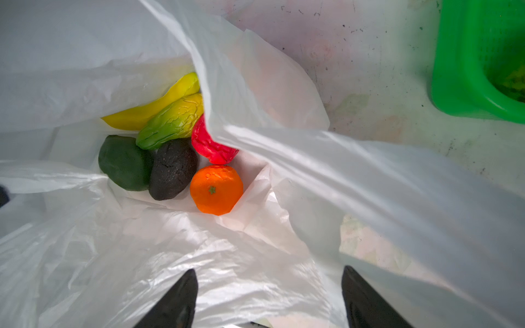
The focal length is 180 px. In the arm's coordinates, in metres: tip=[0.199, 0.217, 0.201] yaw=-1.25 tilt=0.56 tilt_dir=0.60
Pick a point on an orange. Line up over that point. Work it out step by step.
Orange: pixel (216, 189)
Spot straight below the gripper: (286, 214)
Offset right in the picture ≈ -0.096 m
Offset up in the picture ≈ 0.036 m
Picture right, in the arm's axes = (cos(yaw), sin(yaw)) = (cos(-1.25), sin(-1.25)) = (0.315, -0.949)
Picture up, in the arm's axes = (-sin(yaw), cos(yaw)) = (0.949, 0.315)
Move = offset right × picture right + offset up × picture up = -0.096 × (0.315, -0.949) + 0.036 × (0.949, 0.315) = (0.004, 0.102) m
New position = tip + move = (0.199, 0.217) + (0.004, 0.102) = (0.203, 0.319) m
Distance to move = √(0.004² + 0.102²) = 0.102 m
Lined up already (within 0.02 m)? 0.102 ≥ 0.02, so no
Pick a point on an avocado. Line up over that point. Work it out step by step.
Avocado: pixel (173, 169)
Spot straight below the gripper: (286, 214)
Offset right in the picture ≈ -0.163 m
Offset up in the picture ≈ 0.066 m
Picture right, in the arm's axes = (cos(yaw), sin(yaw)) = (cos(-1.25), sin(-1.25)) = (0.315, -0.949)
Picture up, in the arm's axes = (-sin(yaw), cos(yaw)) = (0.949, 0.315)
Move = offset right × picture right + offset up × picture up = -0.163 × (0.315, -0.949) + 0.066 × (0.949, 0.315) = (0.011, 0.175) m
New position = tip + move = (0.199, 0.217) + (0.011, 0.175) = (0.210, 0.392) m
Distance to move = √(0.011² + 0.175²) = 0.175 m
Lined up already (within 0.02 m)? 0.175 ≥ 0.02, so no
